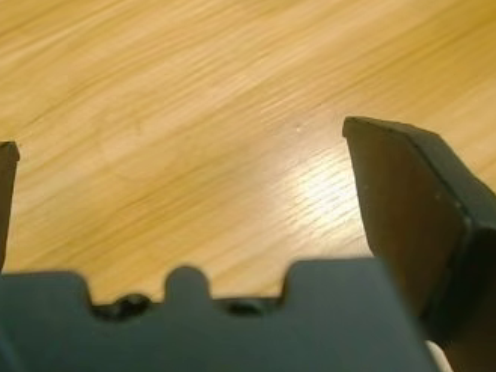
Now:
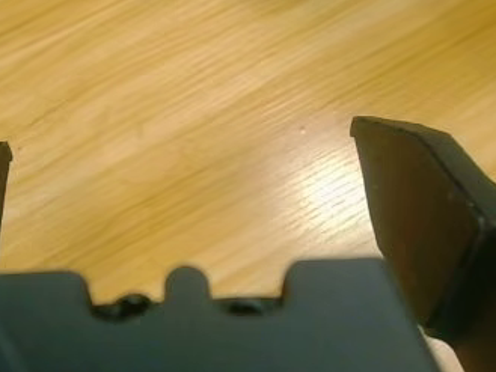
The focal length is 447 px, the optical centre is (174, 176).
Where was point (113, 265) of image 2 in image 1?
[111, 261]
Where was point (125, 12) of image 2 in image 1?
[124, 12]
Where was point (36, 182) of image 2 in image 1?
[37, 179]
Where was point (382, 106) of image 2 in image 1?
[376, 104]
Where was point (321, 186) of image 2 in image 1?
[317, 182]
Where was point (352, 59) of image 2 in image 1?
[346, 58]
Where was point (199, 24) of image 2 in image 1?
[197, 24]
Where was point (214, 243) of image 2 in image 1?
[211, 239]
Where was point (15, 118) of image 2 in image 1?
[16, 116]
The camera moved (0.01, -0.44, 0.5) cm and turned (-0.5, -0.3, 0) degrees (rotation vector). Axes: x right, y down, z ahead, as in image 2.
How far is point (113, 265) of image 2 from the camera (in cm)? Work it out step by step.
Same point in image 1: (111, 261)
Lens distortion: small
Corrected for the turn = (111, 261) rotated by (0.5, 0.3, 0) degrees = (113, 257)
Disparity in y = 257 − 265 = -8 px, too small to triangulate
Depth ≈ 27.1 cm
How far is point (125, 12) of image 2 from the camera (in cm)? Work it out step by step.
Same point in image 1: (124, 12)
Lens distortion: small
Corrected for the turn = (124, 12) rotated by (0.5, 0.3, 0) degrees = (126, 8)
Disparity in y = 8 − 12 = -4 px, too small to triangulate
Depth ≈ 29.1 cm
